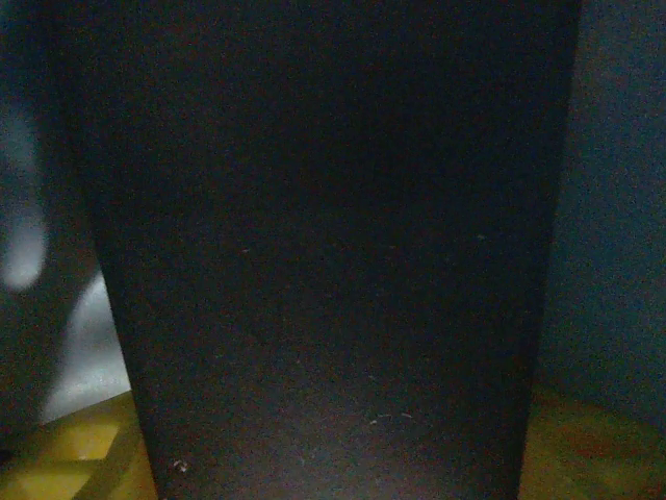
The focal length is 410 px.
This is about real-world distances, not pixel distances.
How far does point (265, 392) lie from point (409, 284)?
0.096 ft

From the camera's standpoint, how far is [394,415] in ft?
0.224

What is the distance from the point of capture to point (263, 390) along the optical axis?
0.218 feet

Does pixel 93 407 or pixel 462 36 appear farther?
pixel 93 407

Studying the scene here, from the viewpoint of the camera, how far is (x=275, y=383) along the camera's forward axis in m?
0.066

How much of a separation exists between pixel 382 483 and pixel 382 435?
1.0 centimetres

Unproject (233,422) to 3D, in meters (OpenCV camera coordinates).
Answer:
(-0.017, 0.028, 0.068)

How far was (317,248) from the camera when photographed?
6.1 cm

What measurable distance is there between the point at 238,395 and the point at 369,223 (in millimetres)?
35

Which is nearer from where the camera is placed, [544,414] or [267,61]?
[267,61]

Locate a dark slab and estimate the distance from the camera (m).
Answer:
(333,240), 0.060 m

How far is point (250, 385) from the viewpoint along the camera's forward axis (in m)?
0.066

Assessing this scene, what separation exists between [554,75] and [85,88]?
0.204 ft

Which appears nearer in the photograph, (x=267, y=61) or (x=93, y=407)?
(x=267, y=61)

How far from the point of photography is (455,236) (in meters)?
0.060

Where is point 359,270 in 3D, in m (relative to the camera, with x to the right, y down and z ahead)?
(0.004, 0.002, 0.062)

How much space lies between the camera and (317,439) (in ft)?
0.228

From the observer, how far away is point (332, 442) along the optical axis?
0.229 ft
